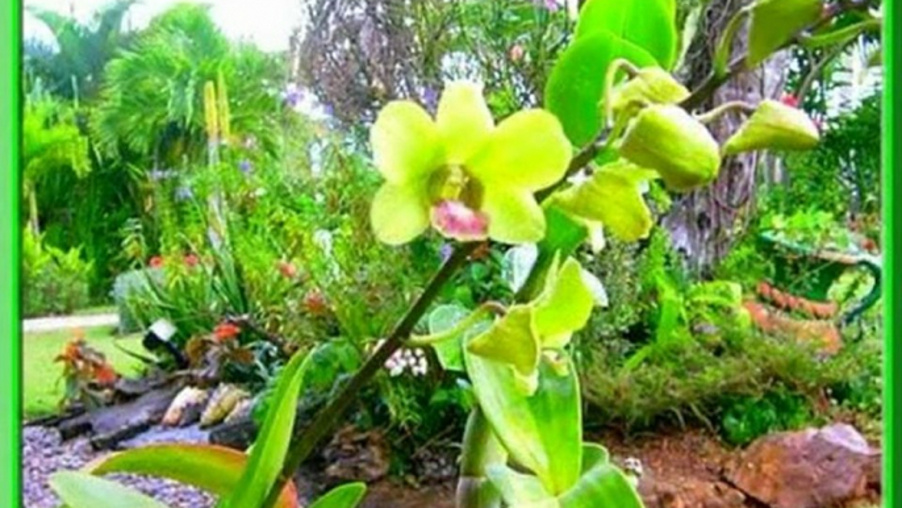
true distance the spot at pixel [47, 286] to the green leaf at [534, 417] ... 20.9 cm.
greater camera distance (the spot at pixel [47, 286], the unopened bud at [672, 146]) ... The spot at pixel [47, 286].
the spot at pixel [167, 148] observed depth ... 73.8 cm.
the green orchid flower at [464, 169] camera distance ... 64.0 cm.
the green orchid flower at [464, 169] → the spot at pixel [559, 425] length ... 9.3 cm.
